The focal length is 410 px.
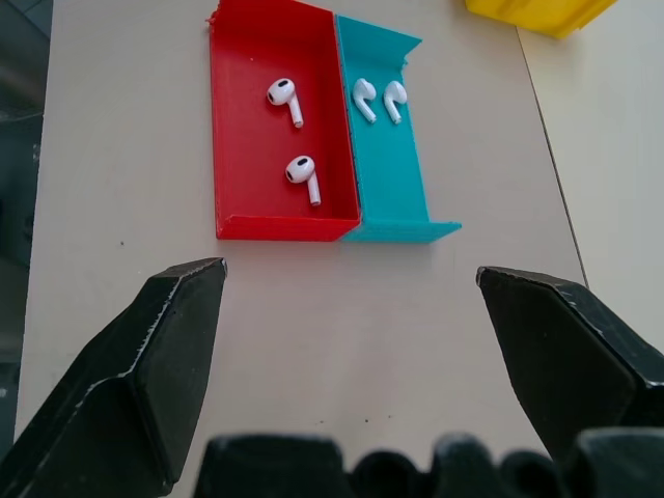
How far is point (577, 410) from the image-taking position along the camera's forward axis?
0.226ft

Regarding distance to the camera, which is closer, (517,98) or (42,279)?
(42,279)

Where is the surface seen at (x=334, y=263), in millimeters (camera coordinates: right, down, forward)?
(5, 8, 241)

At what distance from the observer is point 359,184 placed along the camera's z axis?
229mm

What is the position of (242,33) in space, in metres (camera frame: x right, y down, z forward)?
(-0.053, -0.136, 0.257)

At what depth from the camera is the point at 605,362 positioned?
0.06m

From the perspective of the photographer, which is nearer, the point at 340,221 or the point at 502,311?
the point at 502,311

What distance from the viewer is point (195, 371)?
3.06 inches

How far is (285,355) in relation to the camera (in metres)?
0.21

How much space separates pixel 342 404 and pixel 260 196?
12.1cm

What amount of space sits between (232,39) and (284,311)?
17.3 cm

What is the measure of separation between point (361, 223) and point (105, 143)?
139 mm

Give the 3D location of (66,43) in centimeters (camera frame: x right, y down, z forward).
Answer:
(-14.0, -11.1, 21.7)

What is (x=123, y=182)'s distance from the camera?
20.6 cm

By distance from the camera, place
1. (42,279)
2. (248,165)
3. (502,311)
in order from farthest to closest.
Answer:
(248,165), (42,279), (502,311)

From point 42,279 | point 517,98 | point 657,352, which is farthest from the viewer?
point 517,98

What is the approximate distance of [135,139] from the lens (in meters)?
0.21

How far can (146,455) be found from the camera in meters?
0.06

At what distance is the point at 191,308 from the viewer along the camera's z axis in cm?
7.6

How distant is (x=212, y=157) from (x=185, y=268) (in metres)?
0.15

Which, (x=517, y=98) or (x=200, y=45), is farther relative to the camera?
(x=517, y=98)

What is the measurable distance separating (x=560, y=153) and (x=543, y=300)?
362 millimetres
